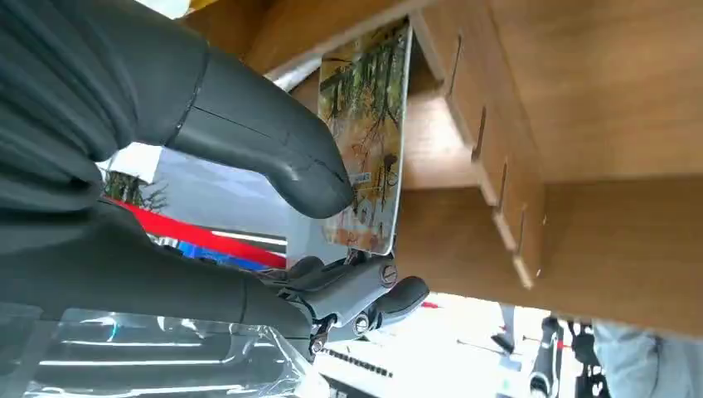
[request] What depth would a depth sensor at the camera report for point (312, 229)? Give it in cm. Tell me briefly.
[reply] Estimated at 116.8 centimeters.
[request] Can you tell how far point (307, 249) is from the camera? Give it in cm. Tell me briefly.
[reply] Point (307, 249) sits about 114.7 centimeters away.
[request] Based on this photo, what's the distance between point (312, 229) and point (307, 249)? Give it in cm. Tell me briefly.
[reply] Just about 6.7 centimeters.
